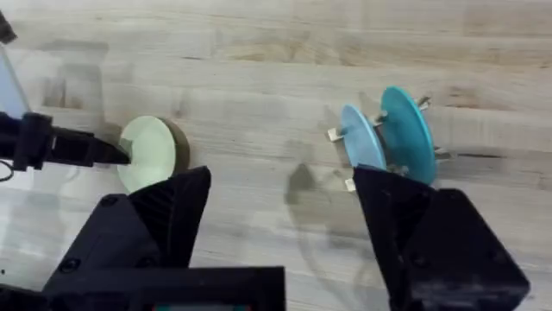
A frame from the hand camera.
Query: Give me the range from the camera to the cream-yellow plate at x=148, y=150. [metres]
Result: About 0.465 metres
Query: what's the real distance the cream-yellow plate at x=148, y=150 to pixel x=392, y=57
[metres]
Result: About 0.365 metres
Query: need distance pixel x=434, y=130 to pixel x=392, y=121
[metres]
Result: About 0.073 metres
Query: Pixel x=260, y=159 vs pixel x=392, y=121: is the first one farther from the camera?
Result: Yes
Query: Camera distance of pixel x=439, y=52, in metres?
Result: About 0.403 metres
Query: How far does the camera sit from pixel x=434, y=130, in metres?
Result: About 0.399 metres
